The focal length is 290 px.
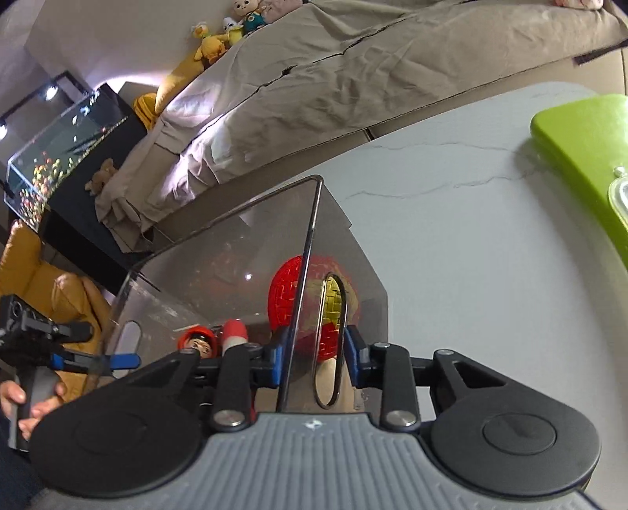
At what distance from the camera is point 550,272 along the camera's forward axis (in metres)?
0.19

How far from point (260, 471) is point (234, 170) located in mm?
1008

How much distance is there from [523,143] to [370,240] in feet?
0.79

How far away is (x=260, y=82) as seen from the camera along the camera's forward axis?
3.958ft

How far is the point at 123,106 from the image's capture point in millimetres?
1467

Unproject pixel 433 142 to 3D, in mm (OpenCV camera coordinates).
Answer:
(172, -174, 370)

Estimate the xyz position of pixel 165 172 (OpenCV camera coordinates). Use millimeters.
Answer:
(-769, -469, 1321)

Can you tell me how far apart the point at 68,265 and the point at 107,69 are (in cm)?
134.4

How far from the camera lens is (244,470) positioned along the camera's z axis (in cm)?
4.4

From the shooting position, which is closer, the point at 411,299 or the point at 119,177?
the point at 411,299

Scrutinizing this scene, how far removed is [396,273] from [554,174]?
21.8 cm

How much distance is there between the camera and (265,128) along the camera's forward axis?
0.85 meters

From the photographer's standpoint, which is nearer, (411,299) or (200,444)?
(200,444)

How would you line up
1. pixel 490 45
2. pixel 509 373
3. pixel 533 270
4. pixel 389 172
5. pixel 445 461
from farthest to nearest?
1. pixel 490 45
2. pixel 389 172
3. pixel 533 270
4. pixel 509 373
5. pixel 445 461

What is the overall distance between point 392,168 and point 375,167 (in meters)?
0.03

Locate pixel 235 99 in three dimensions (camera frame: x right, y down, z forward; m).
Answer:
(-0.401, -0.833, 1.282)

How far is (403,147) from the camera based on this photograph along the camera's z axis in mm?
401

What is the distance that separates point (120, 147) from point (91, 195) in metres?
0.40

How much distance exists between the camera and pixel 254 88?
1.23 m

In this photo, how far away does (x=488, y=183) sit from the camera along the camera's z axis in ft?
0.91

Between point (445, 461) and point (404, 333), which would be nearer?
point (445, 461)

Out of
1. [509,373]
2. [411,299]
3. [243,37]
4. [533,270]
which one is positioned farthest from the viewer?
[243,37]

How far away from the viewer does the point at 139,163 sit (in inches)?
48.64
